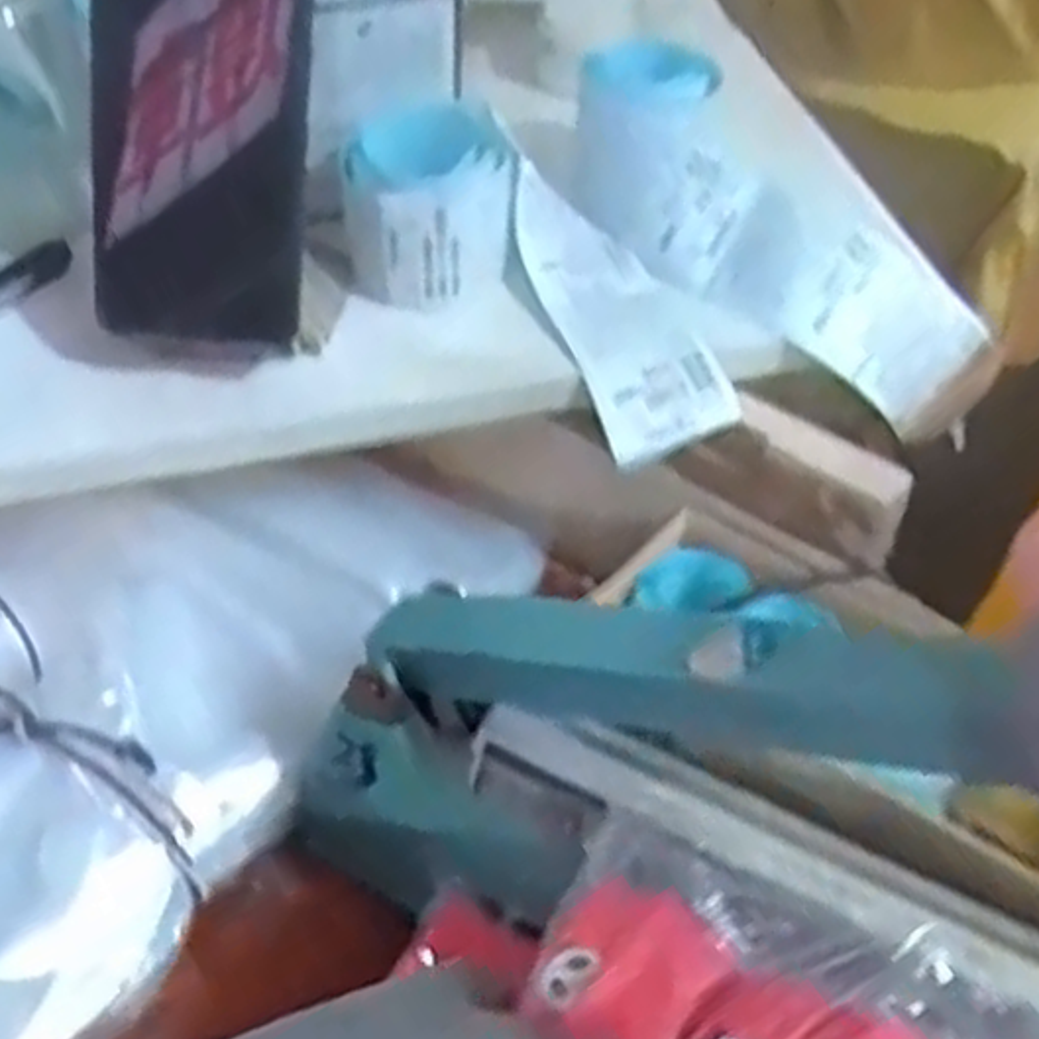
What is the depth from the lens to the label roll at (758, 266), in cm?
56.0
